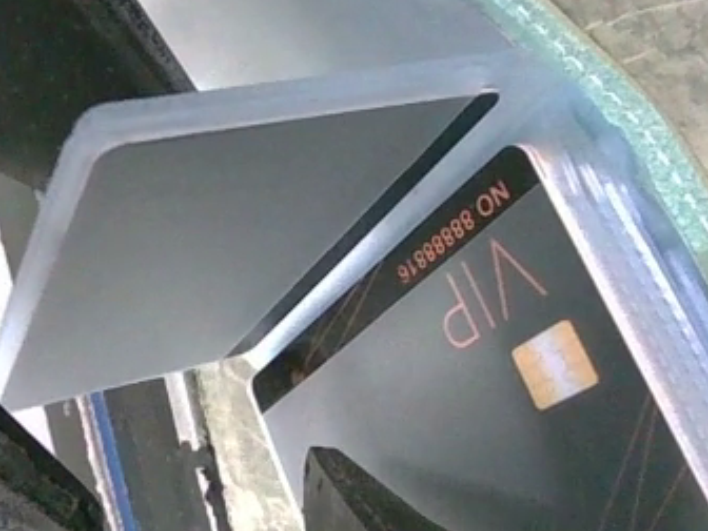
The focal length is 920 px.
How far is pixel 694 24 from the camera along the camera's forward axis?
0.374 feet

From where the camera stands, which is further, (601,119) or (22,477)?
(601,119)

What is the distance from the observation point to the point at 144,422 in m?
0.262

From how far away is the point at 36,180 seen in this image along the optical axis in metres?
0.139

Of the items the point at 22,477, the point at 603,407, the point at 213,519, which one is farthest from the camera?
the point at 213,519

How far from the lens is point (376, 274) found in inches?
5.64

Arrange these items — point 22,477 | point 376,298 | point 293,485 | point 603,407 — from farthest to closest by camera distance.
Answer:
point 293,485 → point 376,298 → point 603,407 → point 22,477

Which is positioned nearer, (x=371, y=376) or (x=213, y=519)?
(x=371, y=376)

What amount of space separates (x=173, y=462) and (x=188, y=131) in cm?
17.4

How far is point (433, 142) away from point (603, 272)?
0.088 ft

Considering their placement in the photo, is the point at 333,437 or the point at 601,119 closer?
the point at 601,119

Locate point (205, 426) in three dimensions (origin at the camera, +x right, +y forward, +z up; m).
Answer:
(-0.039, 0.234, -0.042)

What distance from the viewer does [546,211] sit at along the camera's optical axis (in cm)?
11.7

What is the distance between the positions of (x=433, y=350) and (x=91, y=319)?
1.94 inches

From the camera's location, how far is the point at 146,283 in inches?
4.92

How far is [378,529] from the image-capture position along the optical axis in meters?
0.103

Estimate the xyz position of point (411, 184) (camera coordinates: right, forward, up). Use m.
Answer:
(0.007, 0.133, 0.011)

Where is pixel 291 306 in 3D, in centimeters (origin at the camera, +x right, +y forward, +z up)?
(-1.1, 16.0, -0.7)

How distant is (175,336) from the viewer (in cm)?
14.9

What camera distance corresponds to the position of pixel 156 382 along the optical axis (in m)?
0.249

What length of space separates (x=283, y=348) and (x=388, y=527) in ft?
0.222

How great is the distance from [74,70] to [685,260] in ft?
0.265

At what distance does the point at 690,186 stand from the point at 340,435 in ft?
0.224
